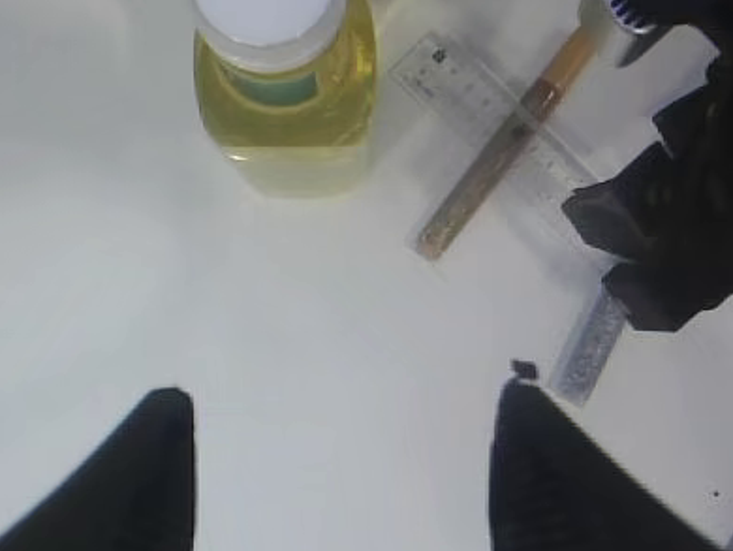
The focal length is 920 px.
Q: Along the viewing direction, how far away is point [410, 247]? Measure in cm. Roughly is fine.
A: 43 centimetres
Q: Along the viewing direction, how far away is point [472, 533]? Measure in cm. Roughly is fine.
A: 42 centimetres
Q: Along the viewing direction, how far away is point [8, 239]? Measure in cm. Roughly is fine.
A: 42 centimetres
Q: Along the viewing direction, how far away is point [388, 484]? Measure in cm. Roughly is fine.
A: 42 centimetres
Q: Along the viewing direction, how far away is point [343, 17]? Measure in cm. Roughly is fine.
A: 24 centimetres
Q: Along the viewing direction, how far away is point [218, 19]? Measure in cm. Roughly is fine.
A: 23 centimetres
